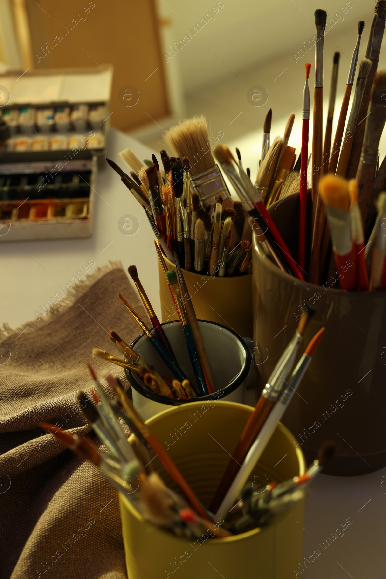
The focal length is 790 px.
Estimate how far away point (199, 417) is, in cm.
50.6
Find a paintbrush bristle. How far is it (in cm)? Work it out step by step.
Pixel: (192, 143)
Edges: (182, 122), (205, 170)
Span in the image = sqrt((205 - 182)^2 + (170 - 122)^2) = 53 px
Actual span ≈ 4.2 cm
Depth = focal length * actual span / span in the image = 790 * 4.2 / 53 = 62.6 cm
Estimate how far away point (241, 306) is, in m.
0.635
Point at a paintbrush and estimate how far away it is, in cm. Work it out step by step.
Pixel: (317, 147)
Edges: (315, 282), (319, 9)
Span in the image = sqrt((319 - 315)^2 + (282 - 9)^2) = 273 px
Actual span ≈ 19.2 cm
Depth = focal length * actual span / span in the image = 790 * 19.2 / 273 = 55.6 cm
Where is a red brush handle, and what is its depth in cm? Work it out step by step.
Pixel: (303, 194)
Edges: (301, 269), (305, 118)
Span in the image = sqrt((305 - 301)^2 + (269 - 118)^2) = 151 px
Actual span ≈ 10.8 cm
Depth = focal length * actual span / span in the image = 790 * 10.8 / 151 = 56.5 cm
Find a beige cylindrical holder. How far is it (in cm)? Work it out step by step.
Pixel: (212, 299)
Edges: (160, 285), (250, 309)
Span in the image = sqrt((250 - 160)^2 + (309 - 285)^2) = 93 px
Actual span ≈ 7.4 cm
Depth = focal length * actual span / span in the image = 790 * 7.4 / 93 = 62.9 cm
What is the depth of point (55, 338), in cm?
72.9
